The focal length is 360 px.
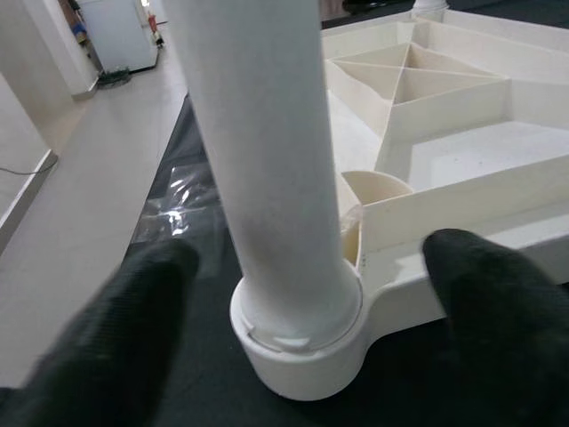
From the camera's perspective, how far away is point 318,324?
0.464 ft

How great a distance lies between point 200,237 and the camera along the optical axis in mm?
311

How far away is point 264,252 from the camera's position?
0.392 ft

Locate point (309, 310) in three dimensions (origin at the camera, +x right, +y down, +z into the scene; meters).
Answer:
(0.009, 0.037, 0.137)

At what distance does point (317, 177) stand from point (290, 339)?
0.239 ft

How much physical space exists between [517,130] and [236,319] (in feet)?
0.972

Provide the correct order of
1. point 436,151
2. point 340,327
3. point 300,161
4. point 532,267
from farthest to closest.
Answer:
1. point 436,151
2. point 340,327
3. point 300,161
4. point 532,267

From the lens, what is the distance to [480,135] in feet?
1.036

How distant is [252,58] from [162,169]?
368 millimetres

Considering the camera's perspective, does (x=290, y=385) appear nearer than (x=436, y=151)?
Yes

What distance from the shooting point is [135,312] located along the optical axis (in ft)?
0.222

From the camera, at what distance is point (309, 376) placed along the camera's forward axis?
15.1 cm

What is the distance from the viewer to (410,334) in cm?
20.4

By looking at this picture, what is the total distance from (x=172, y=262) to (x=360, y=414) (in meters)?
0.142

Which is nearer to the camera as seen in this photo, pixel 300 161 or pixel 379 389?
pixel 300 161

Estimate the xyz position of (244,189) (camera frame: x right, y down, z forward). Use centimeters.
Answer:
(-1.3, -0.7, 10.5)

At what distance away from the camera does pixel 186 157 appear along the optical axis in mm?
443

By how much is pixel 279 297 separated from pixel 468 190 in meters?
0.126

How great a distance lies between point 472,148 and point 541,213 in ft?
0.357

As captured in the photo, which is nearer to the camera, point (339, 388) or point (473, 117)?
point (339, 388)

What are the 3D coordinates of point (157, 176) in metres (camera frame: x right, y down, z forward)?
(-0.149, -0.041, 0.413)

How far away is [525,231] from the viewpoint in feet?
0.652

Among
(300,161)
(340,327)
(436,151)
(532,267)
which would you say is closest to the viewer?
(532,267)
